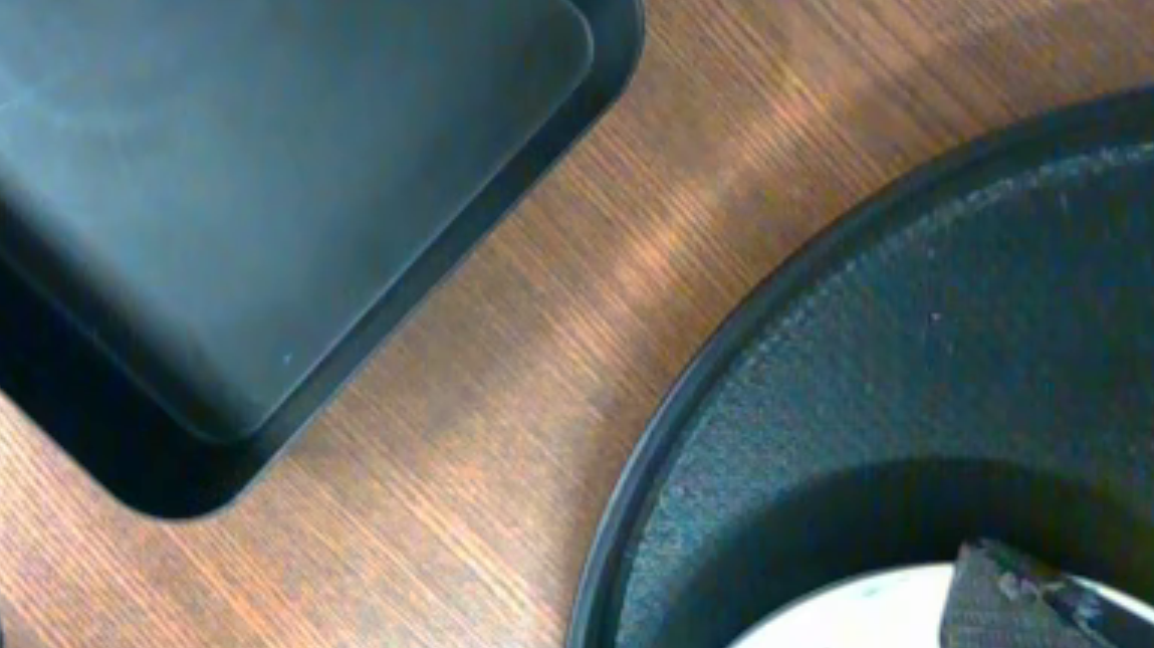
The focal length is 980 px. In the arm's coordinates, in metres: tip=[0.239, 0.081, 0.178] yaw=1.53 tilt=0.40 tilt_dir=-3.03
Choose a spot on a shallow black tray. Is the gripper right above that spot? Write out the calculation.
Shallow black tray: pixel (1034, 366)
Where the gripper would land: (517, 325)
Gap right in the image ≈ 0.145 m
Gap up in the image ≈ -0.009 m
Image right, in the arm's axes = (cos(yaw), sin(yaw)) = (cos(1.53), sin(1.53)) = (0.041, 0.999)
Image up, in the arm's axes = (-sin(yaw), cos(yaw)) = (-0.999, 0.041)
Move = gap right · image right + gap up · image up = 0.145 · (0.041, 0.999) + (-0.009) · (-0.999, 0.041) = (0.015, 0.144) m
Goal = tip + move = (0.239, 0.081) + (0.015, 0.144) = (0.254, 0.225) m
Distance to move = √(0.015² + 0.144²) = 0.145 m
Lined up (within 0.02 m)? 0.145 ≥ 0.02, so no
